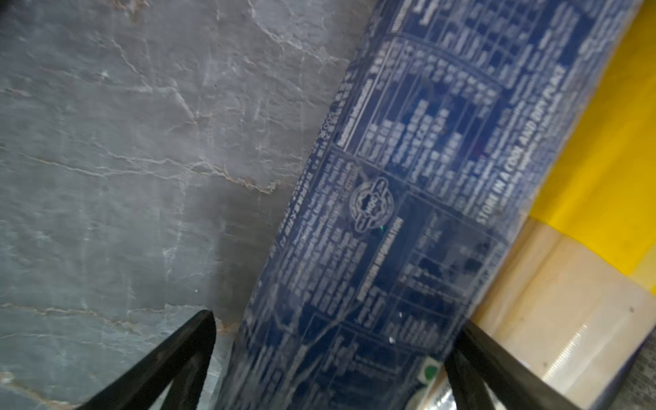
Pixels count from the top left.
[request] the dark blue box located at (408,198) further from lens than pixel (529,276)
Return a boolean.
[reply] False
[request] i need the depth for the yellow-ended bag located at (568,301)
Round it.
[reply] Around 9cm
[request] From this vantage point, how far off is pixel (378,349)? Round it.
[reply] Around 7cm
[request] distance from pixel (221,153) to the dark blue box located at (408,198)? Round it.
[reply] Around 8cm
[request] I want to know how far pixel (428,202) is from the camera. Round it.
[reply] Around 6cm
